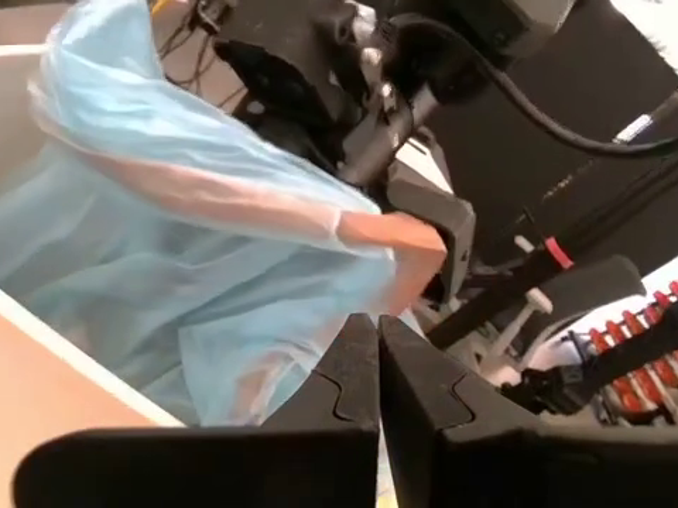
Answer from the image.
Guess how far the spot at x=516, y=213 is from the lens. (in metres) Depth: 2.58 metres.
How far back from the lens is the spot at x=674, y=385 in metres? It's roughly 3.35 metres from the lens.
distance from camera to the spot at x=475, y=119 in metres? 2.42 metres, roughly.
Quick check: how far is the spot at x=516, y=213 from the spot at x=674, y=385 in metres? I'd say 2.06 metres.
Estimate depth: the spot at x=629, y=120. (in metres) Its depth is about 2.24 metres.
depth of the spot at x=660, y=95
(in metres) 2.19 metres from the camera.
